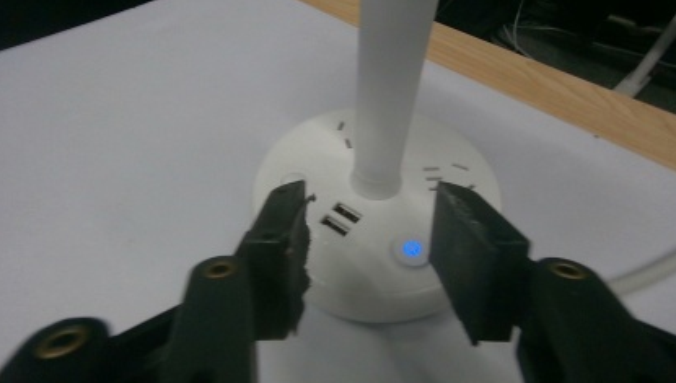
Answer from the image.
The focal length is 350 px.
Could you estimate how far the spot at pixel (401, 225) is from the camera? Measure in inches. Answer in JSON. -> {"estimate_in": 5.9}
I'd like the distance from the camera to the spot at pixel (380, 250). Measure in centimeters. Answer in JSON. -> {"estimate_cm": 14.2}
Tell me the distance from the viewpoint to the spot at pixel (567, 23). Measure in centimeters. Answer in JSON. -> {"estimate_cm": 152.9}
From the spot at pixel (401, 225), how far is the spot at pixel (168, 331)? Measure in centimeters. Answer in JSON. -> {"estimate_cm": 10.1}
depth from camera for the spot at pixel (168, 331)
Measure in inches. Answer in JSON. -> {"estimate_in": 2.7}
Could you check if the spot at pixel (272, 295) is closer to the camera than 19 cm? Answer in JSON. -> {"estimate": true}
